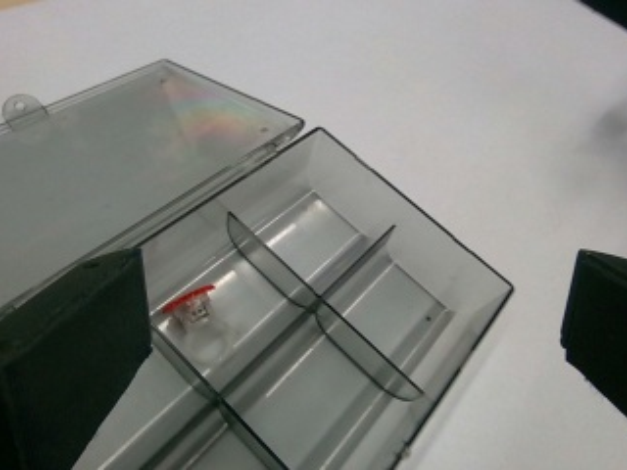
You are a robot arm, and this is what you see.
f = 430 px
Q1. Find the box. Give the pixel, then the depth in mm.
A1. column 481, row 281, 200 mm

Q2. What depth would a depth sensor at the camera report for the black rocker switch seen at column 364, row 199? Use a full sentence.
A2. I can't see the black rocker switch here.

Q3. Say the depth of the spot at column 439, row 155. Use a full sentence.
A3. The z-distance from the camera to the spot at column 439, row 155 is 293 mm.

